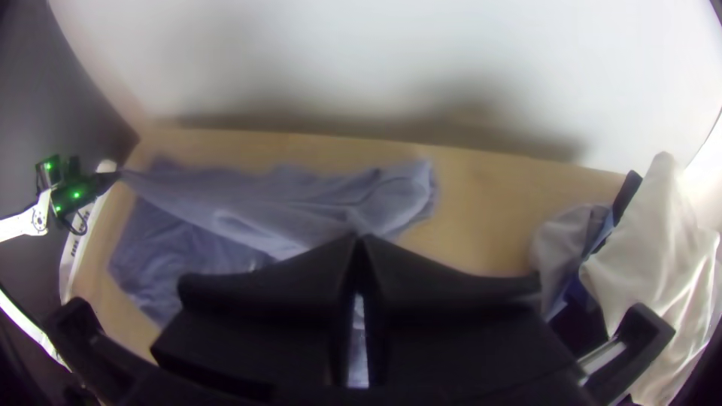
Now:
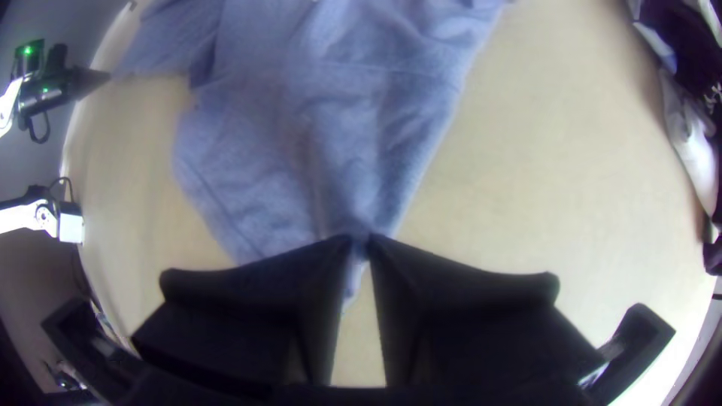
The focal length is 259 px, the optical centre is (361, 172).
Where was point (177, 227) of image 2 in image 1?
out of view
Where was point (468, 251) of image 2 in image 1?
out of view
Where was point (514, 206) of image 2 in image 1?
out of view
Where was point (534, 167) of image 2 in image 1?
out of view
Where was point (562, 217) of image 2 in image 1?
out of view
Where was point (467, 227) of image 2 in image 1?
out of view
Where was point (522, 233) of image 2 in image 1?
out of view
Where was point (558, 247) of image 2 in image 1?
out of view
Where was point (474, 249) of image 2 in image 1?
out of view
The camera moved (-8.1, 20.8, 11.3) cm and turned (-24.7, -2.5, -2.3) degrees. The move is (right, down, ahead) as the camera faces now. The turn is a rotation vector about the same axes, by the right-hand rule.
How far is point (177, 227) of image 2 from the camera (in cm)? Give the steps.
In image 1: out of view, so can't triangulate
Depth ≈ 17.1 cm
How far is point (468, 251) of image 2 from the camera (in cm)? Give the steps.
In image 1: out of view, so can't triangulate
Depth ≈ 12.1 cm
